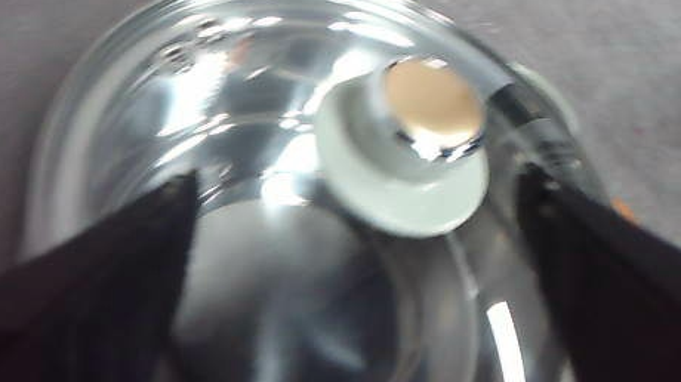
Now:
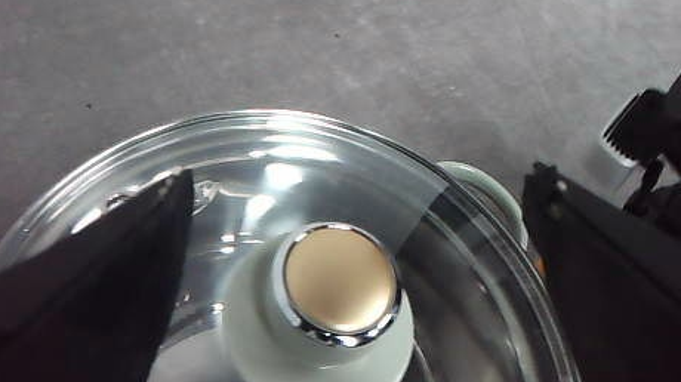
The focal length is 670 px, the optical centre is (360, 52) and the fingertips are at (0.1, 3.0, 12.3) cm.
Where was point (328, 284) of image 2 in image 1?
[424, 102]
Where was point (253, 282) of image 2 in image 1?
[344, 104]
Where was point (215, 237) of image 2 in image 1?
[260, 113]
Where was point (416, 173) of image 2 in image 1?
[481, 66]
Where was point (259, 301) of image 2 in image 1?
[350, 123]
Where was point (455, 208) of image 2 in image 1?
[516, 105]
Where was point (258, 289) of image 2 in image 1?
[348, 112]
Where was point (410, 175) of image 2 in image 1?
[474, 67]
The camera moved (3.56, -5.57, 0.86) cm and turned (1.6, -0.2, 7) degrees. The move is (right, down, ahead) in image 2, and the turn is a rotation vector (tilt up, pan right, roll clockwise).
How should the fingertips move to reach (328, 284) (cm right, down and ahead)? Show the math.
In image 1: (424, 102)
Lens distortion: small
Corrected for the turn = (424, 102) rotated by (-1.6, 0.2, -7) degrees = (433, 112)
Parallax in y = 112 - 284 = -172 px
Pixels from centre = 112 - 52 = 60 px
Depth = (focal length · move down - pixels from centre · move ahead) / parallax = (670 · (-5.57) - 60 · 0.86) / (-172) = (-3731.9 - 51.6) / (-172) = -3783.5 / (-172) = 22.0 cm
Right of the camera = (x - centre x) · depth / focal length = (328 - 360) · 22.0 / 670 = -1.1 cm
Down from the camera = (y - centre y) · depth / focal length = (284 - 52) · 22.0 / 670 = 7.6 cm
Offset = (right, down, depth) - fingertips = (-1.1, 7.6, 22.0) - (0.1, 3.0, 12.3) = (-1.2, 4.6, 9.7) cm
Between the fingers? no
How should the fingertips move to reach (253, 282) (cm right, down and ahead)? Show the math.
In image 1: (344, 104)
Lens distortion: small
Corrected for the turn = (344, 104) rotated by (-1.6, 0.2, -7) degrees = (354, 124)
Parallax in y = 124 - 282 = -158 px
Pixels from centre = 124 - 52 = 72 px
Depth = (focal length · move down - pixels from centre · move ahead) / parallax = (670 · (-5.57) - 72 · 0.86) / (-158) = (-3731.9 - 61.92) / (-158) = -3793.82 / (-158) = 24.0 cm
Right of the camera = (x - centre x) · depth / focal length = (253 - 360) · 24.0 / 670 = -3.8 cm
Down from the camera = (y - centre y) · depth / focal length = (282 - 52) · 24.0 / 670 = 8.2 cm
Offset = (right, down, depth) - fingertips = (-3.8, 8.2, 24.0) - (0.1, 3.0, 12.3) = (-3.9, 5.2, 11.7) cm
Between the fingers? no
